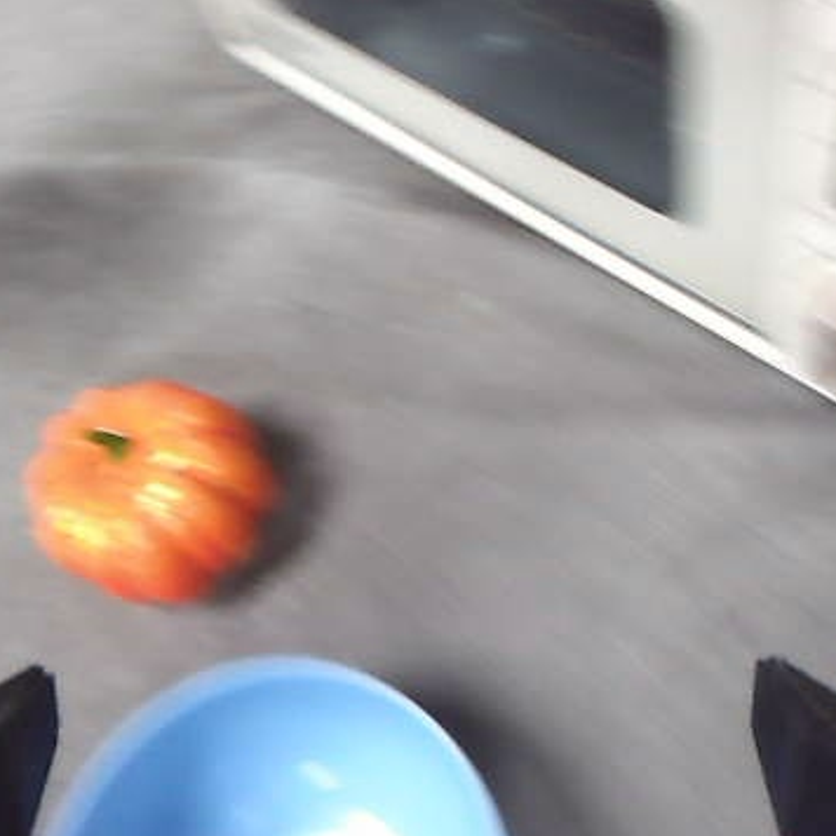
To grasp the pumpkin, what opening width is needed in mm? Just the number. 89
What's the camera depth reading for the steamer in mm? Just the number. 328
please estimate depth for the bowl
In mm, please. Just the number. 350
